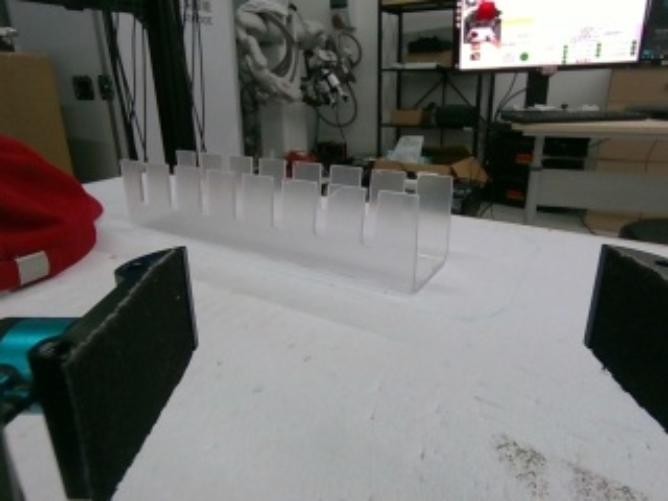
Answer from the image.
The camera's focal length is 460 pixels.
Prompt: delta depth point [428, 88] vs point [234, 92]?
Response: About 72 centimetres

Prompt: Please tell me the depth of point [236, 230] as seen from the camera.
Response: About 37 centimetres

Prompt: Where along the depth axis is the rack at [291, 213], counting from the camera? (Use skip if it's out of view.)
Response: About 33 centimetres

